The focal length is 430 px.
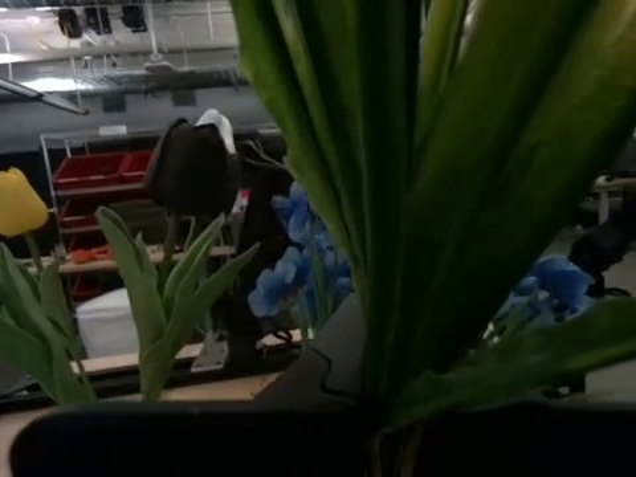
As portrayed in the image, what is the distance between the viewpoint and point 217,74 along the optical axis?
4.34 metres

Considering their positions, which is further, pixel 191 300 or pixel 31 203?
pixel 31 203

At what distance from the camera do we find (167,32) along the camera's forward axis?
400.4 centimetres

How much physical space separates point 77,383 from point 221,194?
0.13 meters

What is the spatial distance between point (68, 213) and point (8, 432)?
3316mm

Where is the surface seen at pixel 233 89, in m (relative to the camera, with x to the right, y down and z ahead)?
(-0.844, -1.506, 4.396)

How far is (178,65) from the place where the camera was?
4.20 metres

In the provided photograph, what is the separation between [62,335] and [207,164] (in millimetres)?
133

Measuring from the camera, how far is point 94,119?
4.29 metres

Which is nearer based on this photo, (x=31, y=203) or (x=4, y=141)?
(x=31, y=203)

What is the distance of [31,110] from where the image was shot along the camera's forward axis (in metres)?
4.20

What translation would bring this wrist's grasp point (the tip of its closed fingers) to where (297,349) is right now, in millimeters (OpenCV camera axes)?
(-50, 165, 609)

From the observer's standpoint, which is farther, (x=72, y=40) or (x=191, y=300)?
(x=72, y=40)

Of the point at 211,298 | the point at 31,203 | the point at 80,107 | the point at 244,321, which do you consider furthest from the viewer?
the point at 80,107

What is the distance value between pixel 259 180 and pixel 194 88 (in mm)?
4302

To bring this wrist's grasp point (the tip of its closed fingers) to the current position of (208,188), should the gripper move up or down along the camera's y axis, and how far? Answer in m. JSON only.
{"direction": "up", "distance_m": 0.044}

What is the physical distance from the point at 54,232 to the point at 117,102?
1.58 meters

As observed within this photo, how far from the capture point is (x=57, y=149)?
390.2cm

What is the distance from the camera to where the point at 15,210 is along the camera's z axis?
312 mm

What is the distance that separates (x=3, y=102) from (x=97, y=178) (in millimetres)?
1594

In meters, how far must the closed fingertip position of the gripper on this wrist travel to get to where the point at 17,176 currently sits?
0.31

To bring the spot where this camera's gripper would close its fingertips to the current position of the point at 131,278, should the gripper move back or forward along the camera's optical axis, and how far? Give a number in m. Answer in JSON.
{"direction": "forward", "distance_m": 0.107}

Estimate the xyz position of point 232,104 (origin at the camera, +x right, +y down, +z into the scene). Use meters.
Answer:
(-0.863, -1.367, 4.426)

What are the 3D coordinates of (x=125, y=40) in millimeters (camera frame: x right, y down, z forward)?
(-1777, -1832, 4060)

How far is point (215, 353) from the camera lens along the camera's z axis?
73.6cm

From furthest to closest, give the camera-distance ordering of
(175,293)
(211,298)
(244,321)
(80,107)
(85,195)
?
(80,107)
(85,195)
(244,321)
(211,298)
(175,293)

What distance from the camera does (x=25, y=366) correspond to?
223 millimetres
